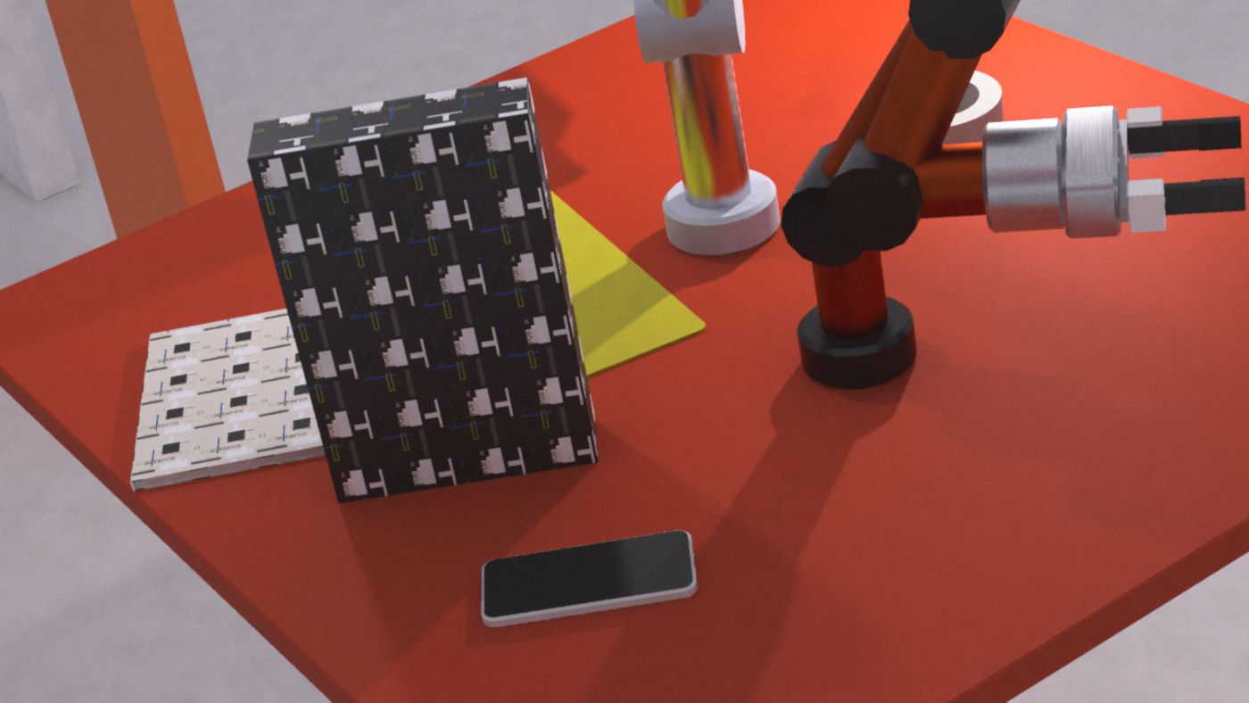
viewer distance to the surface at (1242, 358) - 1.79 m
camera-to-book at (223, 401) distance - 1.95 m
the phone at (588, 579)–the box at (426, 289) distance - 0.23 m
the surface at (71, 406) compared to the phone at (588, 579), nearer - The phone at (588, 579)
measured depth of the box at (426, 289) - 1.73 m
